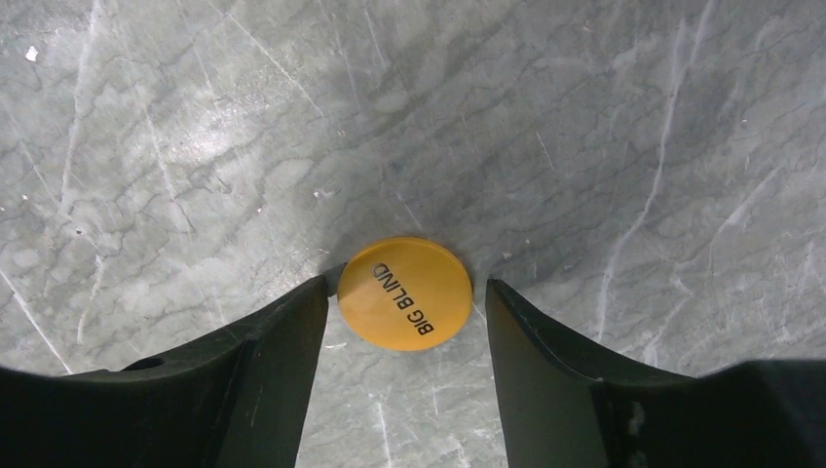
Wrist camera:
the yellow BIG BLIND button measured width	4.8 centimeters
